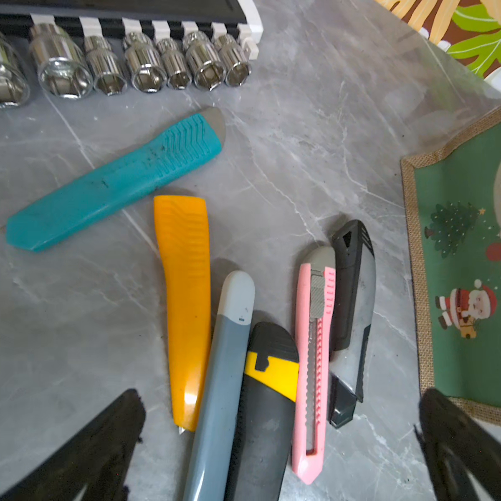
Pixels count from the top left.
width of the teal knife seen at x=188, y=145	27mm
